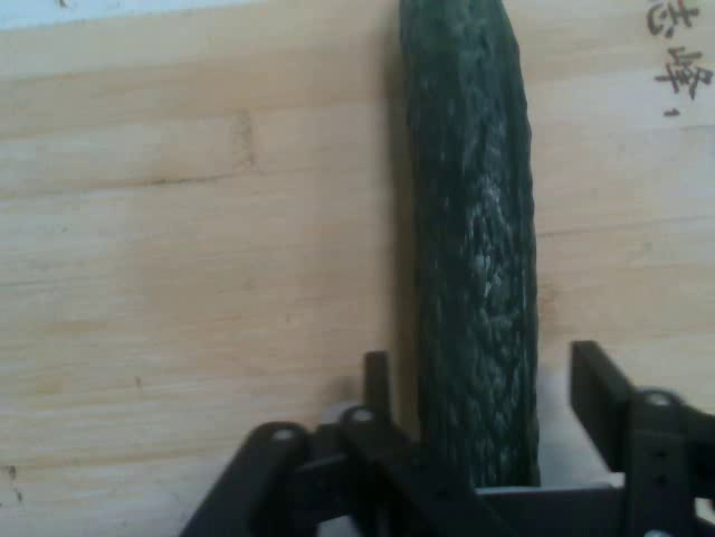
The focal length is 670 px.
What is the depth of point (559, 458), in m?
0.215
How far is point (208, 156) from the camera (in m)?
0.241
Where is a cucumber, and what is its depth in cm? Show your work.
Position in the image: (470, 133)
Endpoints: (416, 245), (534, 239)
Size in pixels = sqrt((534 - 416)**2 + (245 - 239)**2) = 118 px
True size ~ 3.4 cm
Distance = focal length * true size / size in pixels = 670 * 3.4 / 118 = 19.3 cm
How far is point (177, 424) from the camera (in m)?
0.221
